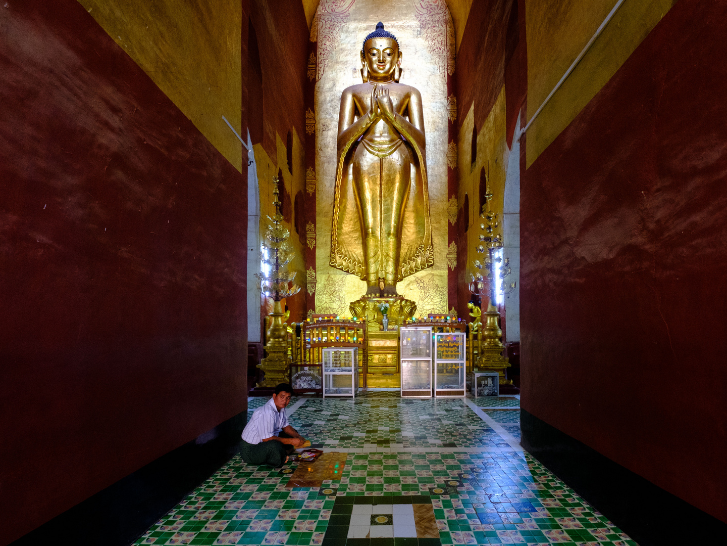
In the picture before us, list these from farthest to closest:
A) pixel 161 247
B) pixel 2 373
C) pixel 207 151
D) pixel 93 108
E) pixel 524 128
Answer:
pixel 524 128 > pixel 207 151 > pixel 161 247 > pixel 93 108 > pixel 2 373

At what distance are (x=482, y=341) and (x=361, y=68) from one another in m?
7.33

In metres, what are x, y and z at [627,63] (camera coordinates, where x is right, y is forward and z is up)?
(1.26, 2.00, 0.99)

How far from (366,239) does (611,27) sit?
24.8 ft

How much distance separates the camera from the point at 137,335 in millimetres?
2160

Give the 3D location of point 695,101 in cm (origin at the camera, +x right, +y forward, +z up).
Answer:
(123, 156, 63)

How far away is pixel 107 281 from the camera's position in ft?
6.35

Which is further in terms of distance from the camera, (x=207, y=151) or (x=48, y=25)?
(x=207, y=151)

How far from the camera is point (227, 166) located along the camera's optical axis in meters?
3.37

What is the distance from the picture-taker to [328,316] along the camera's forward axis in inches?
386

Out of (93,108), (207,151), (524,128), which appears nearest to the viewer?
(93,108)

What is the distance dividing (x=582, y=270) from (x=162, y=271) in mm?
2427

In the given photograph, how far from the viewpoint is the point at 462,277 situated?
9775 mm

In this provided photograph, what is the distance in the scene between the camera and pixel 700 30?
5.04 feet

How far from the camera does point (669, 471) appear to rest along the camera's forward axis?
5.57ft

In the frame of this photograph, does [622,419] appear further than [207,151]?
No

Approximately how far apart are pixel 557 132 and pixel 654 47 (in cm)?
106

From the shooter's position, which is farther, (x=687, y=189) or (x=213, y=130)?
(x=213, y=130)

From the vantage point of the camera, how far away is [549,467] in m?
2.95

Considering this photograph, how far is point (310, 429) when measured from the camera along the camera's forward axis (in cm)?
414

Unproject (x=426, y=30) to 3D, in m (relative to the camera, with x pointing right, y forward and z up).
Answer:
(1.64, 10.97, 6.24)

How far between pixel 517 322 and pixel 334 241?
4461 millimetres

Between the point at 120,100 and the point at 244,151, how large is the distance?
1.69 meters
